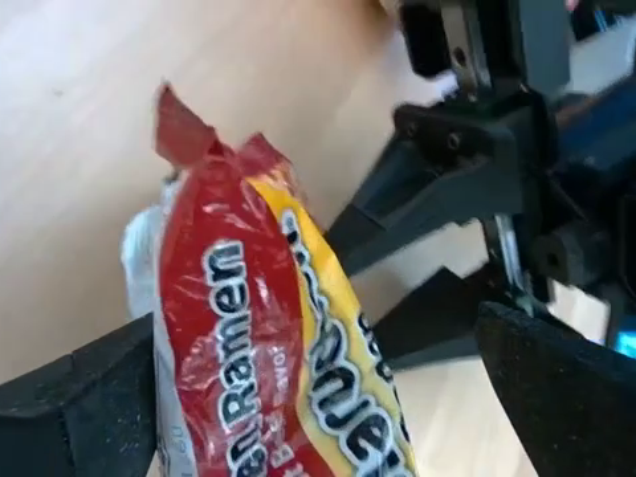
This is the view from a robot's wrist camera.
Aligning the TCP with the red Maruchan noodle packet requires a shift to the left.
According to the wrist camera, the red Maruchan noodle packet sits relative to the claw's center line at 8mm down.
